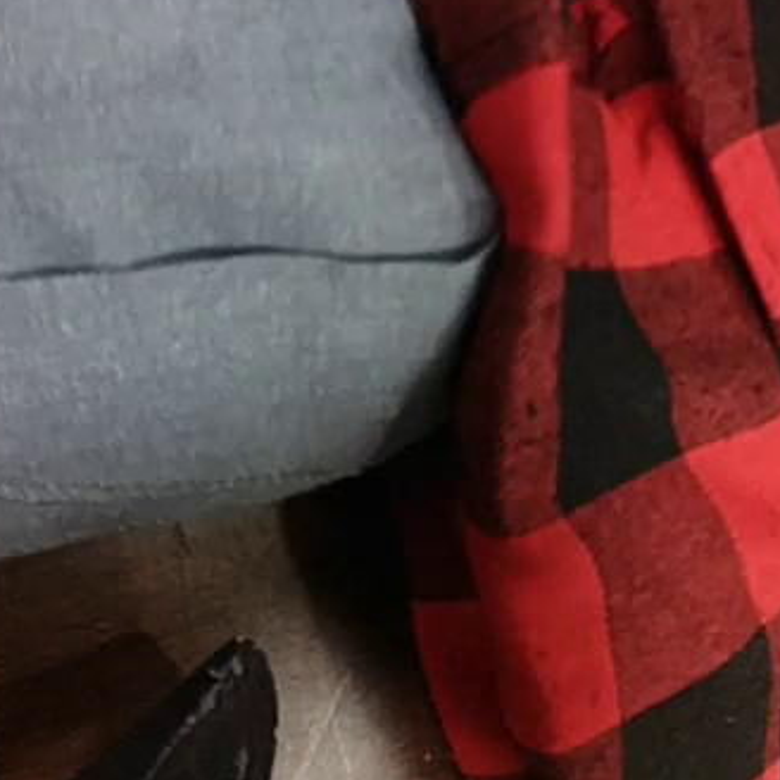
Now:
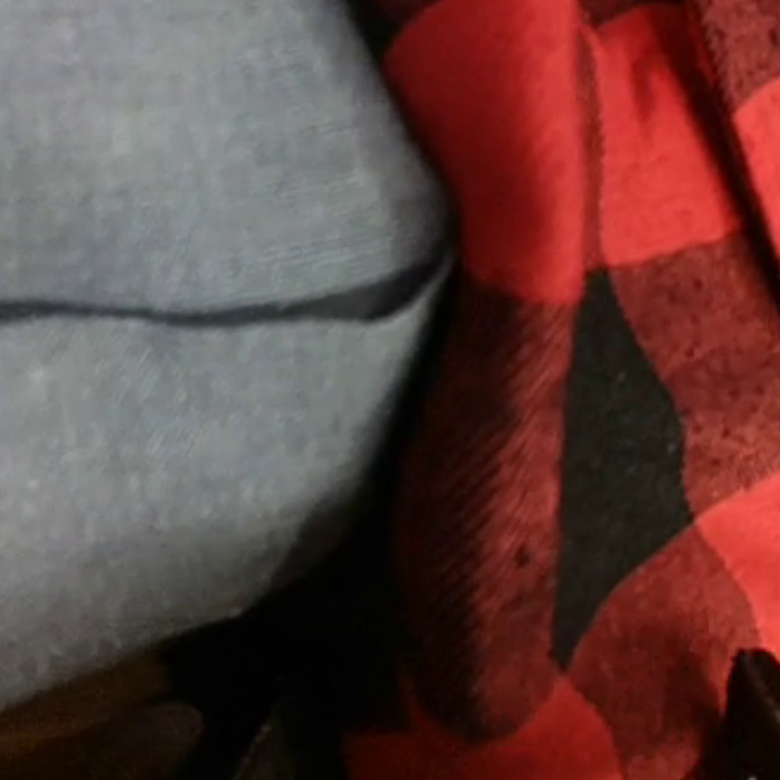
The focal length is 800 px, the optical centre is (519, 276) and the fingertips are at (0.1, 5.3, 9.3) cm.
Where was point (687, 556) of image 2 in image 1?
[672, 475]
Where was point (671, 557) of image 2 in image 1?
[660, 474]
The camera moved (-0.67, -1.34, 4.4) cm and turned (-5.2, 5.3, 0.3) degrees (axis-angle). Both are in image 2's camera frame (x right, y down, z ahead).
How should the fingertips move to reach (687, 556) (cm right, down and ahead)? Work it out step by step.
Match in image 1: (672, 475)
Lens distortion: noticeable, but triangulation still works here
With the camera's turn undone = (672, 475) rotated by (5.2, -5.3, -0.3) degrees = (595, 397)
Disparity in y = 397 − 556 = -159 px
Pixels from centre = 397 − 276 = 121 px
Depth = (focal length × move down − pixels from centre × move ahead) ÷ disparity = (800 × (-1.34) − 121 × 4.4) ÷ (-159) = (-1072 − 532.4) ÷ (-159) = -1604.4 ÷ (-159) = 10.1 cm
Right of the camera ≈ 2.2 cm
Down from the camera ≈ 3.7 cm
From the fingertips = (right, down, depth) − fingertips = (2.2, 3.7, 10.1) − (0.1, 5.3, 9.3) = (2.1, -1.6, 0.8) cm
Between the fingers? maybe
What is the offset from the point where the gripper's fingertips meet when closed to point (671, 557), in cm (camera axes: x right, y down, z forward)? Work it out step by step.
Match in image 1: (660, 474)
Lens distortion: noticeable, but triangulation still works here
With the camera's turn undone = (660, 474) rotated by (5.2, -5.3, -0.3) degrees = (584, 396)
Disparity in y = 396 − 557 = -161 px
Pixels from centre = 396 − 276 = 120 px
Depth = (focal length × move down − pixels from centre × move ahead) ÷ disparity = (800 × (-1.34) − 120 × 4.4) ÷ (-161) = (-1072 − 528) ÷ (-161) = -1600 ÷ (-161) = 9.9 cm
Right of the camera ≈ 2.0 cm
Down from the camera ≈ 3.7 cm
From the fingertips = (right, down, depth) − fingertips = (2.0, 3.7, 9.9) − (0.1, 5.3, 9.3) = (1.9, -1.6, 0.6) cm
Between the fingers? maybe
